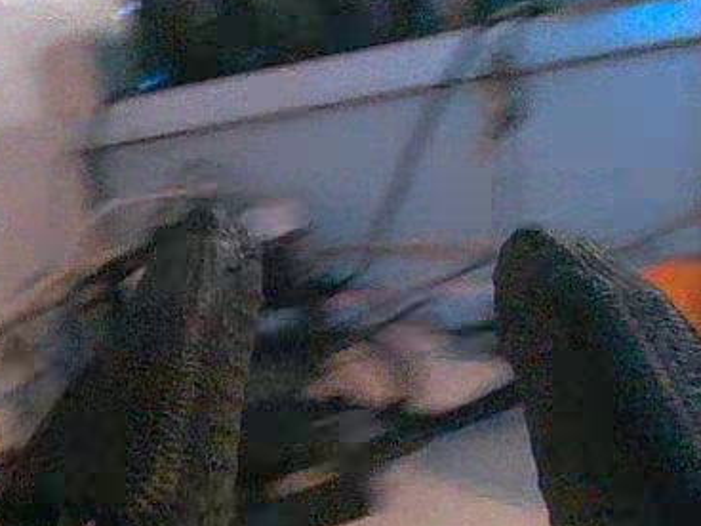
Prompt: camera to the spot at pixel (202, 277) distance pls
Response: 0.082m.

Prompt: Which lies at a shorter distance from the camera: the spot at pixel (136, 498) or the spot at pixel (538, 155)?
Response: The spot at pixel (136, 498).

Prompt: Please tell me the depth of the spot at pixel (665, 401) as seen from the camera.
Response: 0.067m.

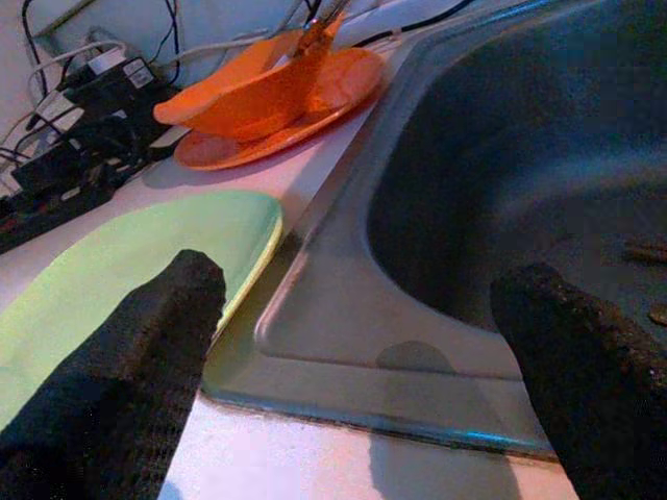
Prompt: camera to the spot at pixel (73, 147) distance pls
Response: 0.504m.

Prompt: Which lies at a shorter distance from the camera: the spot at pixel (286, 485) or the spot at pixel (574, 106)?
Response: The spot at pixel (286, 485).

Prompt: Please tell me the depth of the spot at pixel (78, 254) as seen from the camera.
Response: 0.330m.

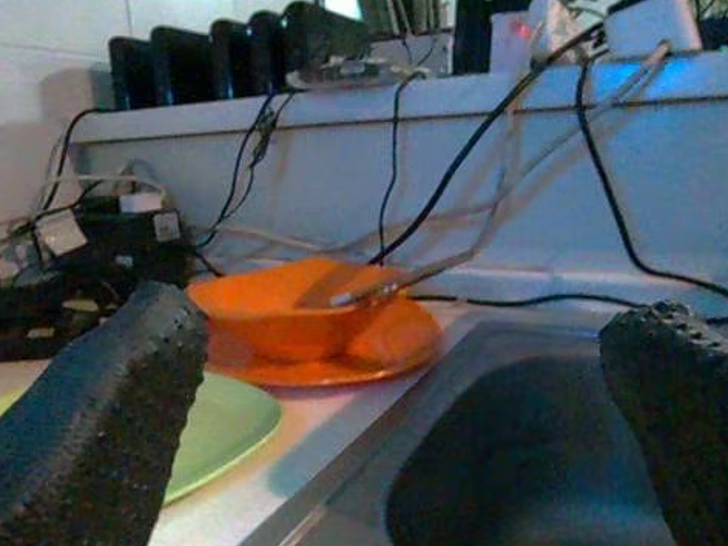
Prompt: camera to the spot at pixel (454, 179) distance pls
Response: 0.631m.

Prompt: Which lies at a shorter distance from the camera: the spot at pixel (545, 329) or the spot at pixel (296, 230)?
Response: The spot at pixel (545, 329).

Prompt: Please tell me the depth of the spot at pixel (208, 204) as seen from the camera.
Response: 0.808m.

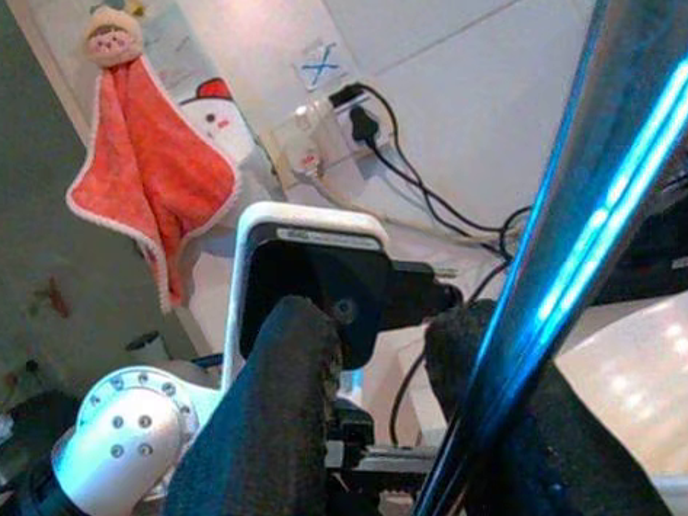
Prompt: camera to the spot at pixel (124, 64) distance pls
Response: 0.692m.

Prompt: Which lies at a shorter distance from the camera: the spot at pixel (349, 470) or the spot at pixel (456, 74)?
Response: The spot at pixel (349, 470).

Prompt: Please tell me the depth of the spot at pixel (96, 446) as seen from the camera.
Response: 0.238m.

